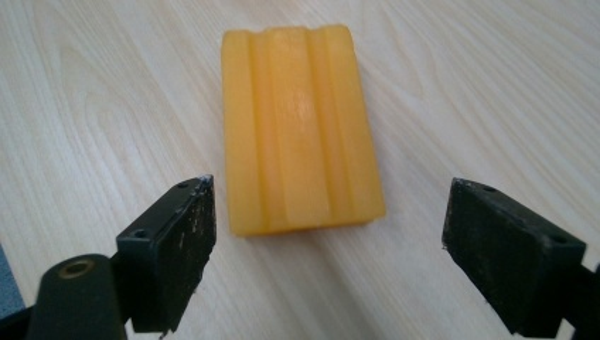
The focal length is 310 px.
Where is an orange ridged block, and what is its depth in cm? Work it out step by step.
Pixel: (300, 131)
Edge pixels: (224, 134), (368, 125)
Size in the image = sqrt((368 - 224)^2 + (134 - 125)^2) = 144 px
Real size: about 7.0 cm
Depth = focal length * real size / size in the image = 310 * 7.0 / 144 = 15.1 cm
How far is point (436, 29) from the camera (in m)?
0.206
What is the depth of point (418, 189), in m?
0.175
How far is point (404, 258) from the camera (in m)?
0.164
